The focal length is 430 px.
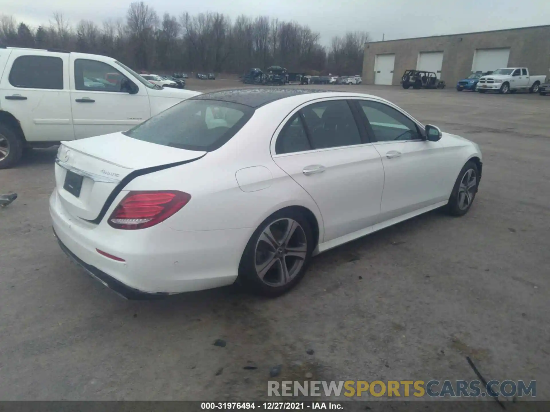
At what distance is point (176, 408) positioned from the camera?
2.33 metres

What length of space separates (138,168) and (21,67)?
229 inches

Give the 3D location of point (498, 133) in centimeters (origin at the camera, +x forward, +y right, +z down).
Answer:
(1305, 678, -222)

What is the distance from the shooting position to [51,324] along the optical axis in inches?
119

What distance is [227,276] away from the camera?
3.04 m

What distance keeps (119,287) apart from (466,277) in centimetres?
290

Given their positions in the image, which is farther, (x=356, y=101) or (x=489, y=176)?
(x=489, y=176)

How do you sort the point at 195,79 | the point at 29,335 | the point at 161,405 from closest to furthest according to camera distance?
1. the point at 161,405
2. the point at 29,335
3. the point at 195,79

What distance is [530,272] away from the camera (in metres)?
3.94

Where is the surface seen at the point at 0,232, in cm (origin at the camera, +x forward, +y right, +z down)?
(457, -292, 28)

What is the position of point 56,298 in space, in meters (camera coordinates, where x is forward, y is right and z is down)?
(3.34, -1.70, 0.72)

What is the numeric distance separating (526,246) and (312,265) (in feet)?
7.73

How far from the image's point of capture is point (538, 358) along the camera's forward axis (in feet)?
9.07

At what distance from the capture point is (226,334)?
2959mm

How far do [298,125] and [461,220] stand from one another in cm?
285

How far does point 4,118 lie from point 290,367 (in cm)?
681

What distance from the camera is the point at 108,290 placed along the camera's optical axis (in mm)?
3463

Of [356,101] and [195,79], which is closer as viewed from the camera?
[356,101]

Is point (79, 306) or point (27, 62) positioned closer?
point (79, 306)

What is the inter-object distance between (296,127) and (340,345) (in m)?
1.74

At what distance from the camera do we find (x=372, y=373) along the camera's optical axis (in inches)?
103

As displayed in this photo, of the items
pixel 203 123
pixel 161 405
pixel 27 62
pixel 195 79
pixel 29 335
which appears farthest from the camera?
pixel 195 79

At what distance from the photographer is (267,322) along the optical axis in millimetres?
3111
